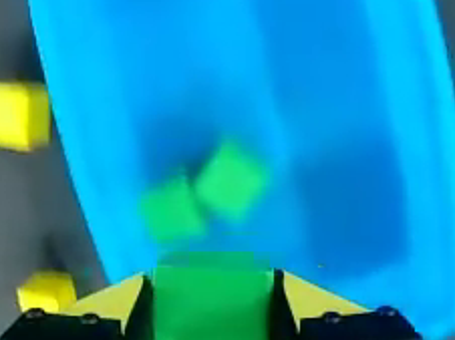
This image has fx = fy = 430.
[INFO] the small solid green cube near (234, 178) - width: 3.1 centimetres.
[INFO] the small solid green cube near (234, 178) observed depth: 21.1 centimetres.
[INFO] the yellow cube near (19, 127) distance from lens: 22.5 centimetres.
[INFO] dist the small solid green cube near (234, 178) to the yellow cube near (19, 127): 12.7 centimetres.
